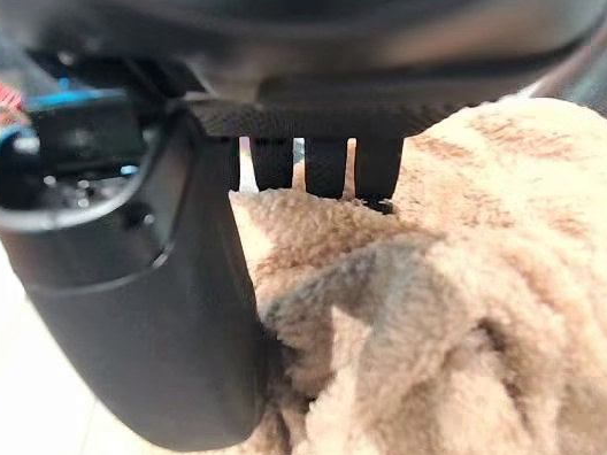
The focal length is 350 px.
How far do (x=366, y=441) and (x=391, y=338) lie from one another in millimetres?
21

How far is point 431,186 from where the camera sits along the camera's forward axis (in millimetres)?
116

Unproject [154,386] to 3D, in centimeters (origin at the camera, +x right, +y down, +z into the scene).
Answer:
(-2.7, 2.8, 6.1)

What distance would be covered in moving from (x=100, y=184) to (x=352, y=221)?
0.062m

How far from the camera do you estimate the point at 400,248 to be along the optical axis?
79 mm

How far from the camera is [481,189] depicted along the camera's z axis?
11.1cm

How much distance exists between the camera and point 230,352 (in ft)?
0.208

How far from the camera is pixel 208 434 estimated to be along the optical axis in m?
0.070

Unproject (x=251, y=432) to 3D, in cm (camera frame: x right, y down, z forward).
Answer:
(-1.1, 4.4, 7.4)

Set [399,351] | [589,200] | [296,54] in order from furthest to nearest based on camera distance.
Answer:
[589,200] > [399,351] > [296,54]

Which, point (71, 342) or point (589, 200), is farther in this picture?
point (589, 200)

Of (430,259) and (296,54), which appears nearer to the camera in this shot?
(296,54)

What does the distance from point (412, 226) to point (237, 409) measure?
0.200 ft

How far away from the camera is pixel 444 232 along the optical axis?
8.5 cm

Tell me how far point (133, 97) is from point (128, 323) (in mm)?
34

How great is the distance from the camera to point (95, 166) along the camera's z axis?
1.97 inches

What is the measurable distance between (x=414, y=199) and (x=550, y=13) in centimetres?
7.2

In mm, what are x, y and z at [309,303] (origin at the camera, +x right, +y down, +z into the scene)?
(1, 17, 76)

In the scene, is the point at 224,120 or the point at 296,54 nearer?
the point at 296,54

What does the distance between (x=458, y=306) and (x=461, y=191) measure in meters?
0.054

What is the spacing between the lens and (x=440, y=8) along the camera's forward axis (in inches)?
1.64

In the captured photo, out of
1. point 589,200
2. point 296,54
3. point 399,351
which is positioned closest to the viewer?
point 296,54

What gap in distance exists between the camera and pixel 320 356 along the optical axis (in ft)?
0.242
